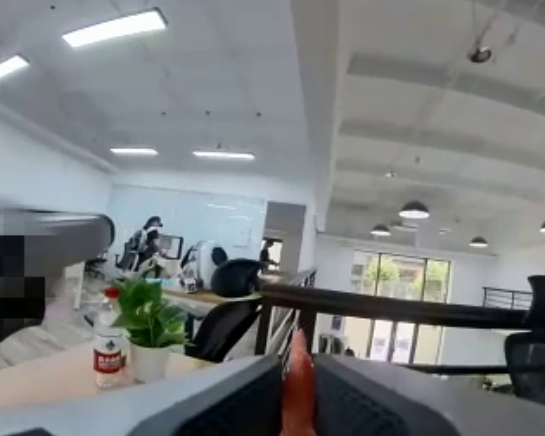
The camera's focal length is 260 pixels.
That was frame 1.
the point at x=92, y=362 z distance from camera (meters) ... 0.57
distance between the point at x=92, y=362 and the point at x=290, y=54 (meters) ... 3.64
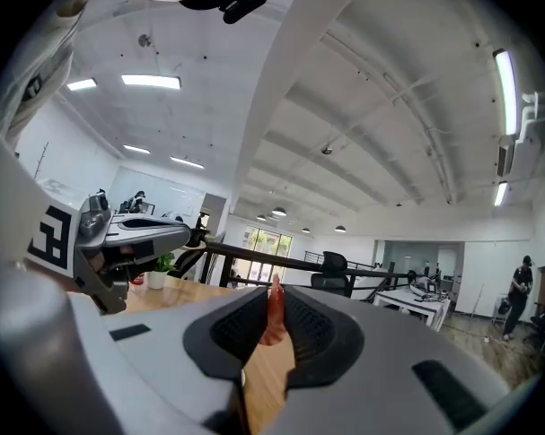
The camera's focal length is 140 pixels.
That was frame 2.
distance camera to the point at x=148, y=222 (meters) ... 0.15
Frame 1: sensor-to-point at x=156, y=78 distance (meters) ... 4.04
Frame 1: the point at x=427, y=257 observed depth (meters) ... 5.78
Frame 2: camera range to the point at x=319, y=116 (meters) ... 2.09
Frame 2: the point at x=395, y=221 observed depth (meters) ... 3.97
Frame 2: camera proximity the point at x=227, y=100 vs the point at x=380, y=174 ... point at x=227, y=100
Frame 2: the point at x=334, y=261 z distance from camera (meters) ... 1.13
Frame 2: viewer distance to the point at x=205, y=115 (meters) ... 2.85
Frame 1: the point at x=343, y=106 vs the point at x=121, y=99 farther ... point at x=121, y=99
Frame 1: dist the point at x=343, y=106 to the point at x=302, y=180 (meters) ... 2.10
